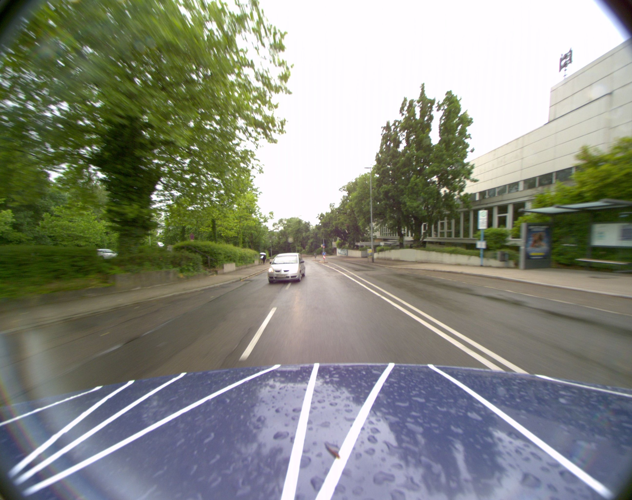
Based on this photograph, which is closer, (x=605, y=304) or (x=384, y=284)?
(x=605, y=304)

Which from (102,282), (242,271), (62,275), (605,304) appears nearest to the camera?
(605,304)

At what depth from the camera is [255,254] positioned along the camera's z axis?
30.2 m

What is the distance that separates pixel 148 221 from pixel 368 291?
34.0ft

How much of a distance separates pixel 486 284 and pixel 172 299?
502 inches

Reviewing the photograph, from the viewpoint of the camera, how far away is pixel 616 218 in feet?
29.8

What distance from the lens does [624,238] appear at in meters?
8.54

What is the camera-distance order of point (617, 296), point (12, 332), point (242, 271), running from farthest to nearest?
point (242, 271)
point (617, 296)
point (12, 332)

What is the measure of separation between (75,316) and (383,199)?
21.2 m

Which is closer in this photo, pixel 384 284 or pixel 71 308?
pixel 71 308

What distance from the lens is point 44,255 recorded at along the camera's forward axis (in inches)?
277

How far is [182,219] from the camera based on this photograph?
17.5 meters

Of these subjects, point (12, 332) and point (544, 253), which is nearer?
point (12, 332)

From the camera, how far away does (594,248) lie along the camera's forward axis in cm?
943

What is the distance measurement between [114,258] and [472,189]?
36.2 m

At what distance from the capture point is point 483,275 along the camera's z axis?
11.2 meters

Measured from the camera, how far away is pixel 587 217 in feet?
32.3

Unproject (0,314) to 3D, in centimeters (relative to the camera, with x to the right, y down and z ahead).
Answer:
(-837, 162, 587)

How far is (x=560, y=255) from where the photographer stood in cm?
1258

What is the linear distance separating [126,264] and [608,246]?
20104mm

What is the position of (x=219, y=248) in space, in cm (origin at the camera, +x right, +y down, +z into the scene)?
(-746, -27, 1696)

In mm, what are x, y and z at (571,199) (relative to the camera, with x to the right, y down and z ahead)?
(11737, -2451, 10258)

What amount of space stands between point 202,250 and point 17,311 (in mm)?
9979
